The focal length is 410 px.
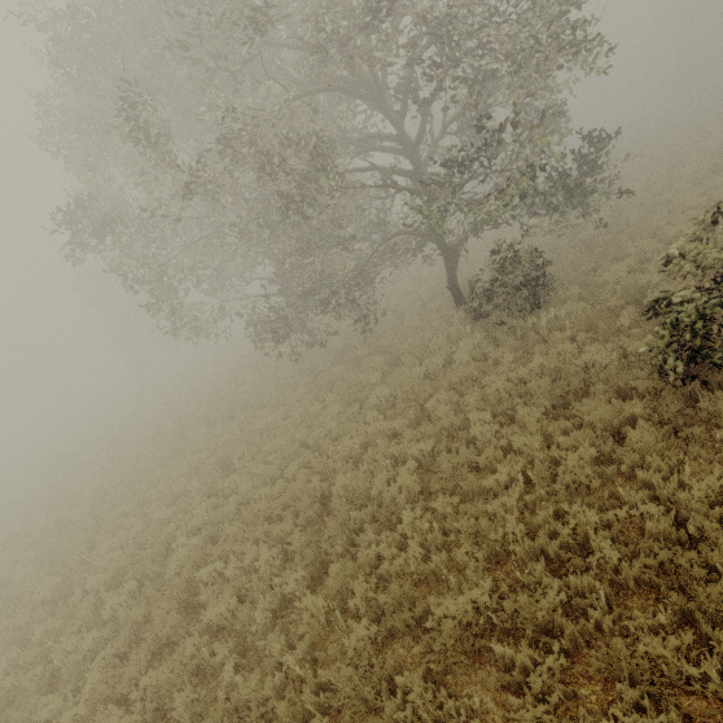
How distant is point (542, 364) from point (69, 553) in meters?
14.3

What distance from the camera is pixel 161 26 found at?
1397 centimetres

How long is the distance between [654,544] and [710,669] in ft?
3.88

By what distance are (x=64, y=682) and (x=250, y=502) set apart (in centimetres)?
462

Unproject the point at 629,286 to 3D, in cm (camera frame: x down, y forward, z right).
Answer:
(-194, 1084, 699)

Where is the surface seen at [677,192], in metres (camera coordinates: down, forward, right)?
(-6.85, 16.93, 12.80)

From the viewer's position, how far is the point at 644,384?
716 centimetres

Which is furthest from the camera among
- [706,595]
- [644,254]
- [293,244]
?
[293,244]

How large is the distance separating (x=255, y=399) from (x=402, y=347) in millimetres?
7000

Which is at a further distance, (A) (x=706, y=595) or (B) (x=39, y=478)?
(B) (x=39, y=478)

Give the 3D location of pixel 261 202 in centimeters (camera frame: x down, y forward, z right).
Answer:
(-569, 1508, -360)

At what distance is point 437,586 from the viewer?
5.99 m

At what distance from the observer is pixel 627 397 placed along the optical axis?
302 inches

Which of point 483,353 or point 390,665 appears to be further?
point 483,353

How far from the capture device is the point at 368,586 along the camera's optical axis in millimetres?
5912

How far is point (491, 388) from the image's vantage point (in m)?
9.24

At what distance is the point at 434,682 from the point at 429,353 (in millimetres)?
9935

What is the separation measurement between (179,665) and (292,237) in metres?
13.0

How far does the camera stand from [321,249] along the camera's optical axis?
1577 cm

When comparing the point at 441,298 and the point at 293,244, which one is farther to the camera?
the point at 441,298

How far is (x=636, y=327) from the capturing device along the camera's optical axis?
980 cm

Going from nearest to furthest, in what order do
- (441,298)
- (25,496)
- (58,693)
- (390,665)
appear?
1. (390,665)
2. (58,693)
3. (441,298)
4. (25,496)

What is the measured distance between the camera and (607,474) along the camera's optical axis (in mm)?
6217
